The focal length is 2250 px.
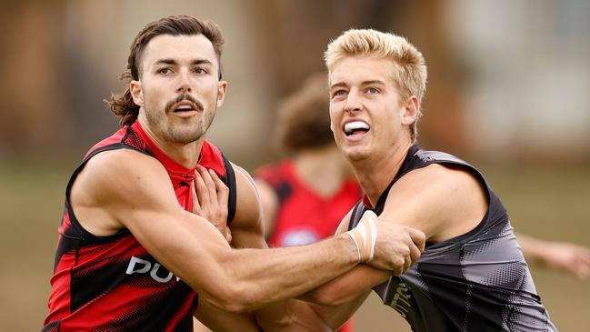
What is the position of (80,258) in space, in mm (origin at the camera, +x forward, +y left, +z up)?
(11531, 1100, -475)

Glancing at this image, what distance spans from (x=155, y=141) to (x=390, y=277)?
141 centimetres

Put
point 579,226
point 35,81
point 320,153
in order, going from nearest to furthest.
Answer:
point 320,153 → point 579,226 → point 35,81

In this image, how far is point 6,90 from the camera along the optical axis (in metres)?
52.3

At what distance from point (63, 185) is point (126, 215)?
3029 centimetres

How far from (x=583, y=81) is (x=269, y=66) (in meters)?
7.14

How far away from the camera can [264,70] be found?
170 feet

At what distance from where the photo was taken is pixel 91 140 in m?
50.9

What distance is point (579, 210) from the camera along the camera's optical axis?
37344 millimetres

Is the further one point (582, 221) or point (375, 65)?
point (582, 221)

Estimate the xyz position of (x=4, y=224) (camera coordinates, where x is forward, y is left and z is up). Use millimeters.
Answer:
(36187, 4679, -936)

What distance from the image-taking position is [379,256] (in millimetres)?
11109

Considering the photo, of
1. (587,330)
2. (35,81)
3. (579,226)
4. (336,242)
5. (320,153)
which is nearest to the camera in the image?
(336,242)

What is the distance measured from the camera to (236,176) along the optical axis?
40.8 feet

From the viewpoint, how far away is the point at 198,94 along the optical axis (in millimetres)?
11578

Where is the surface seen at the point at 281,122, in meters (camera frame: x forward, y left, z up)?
(19.02, 0.12, 0.37)

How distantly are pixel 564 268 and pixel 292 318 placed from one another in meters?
3.07

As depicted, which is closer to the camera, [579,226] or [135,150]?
[135,150]

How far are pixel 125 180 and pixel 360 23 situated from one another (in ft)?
110

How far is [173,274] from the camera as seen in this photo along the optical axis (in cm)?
1162

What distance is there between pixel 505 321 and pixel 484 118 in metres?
39.5

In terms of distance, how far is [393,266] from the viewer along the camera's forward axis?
36.6 feet
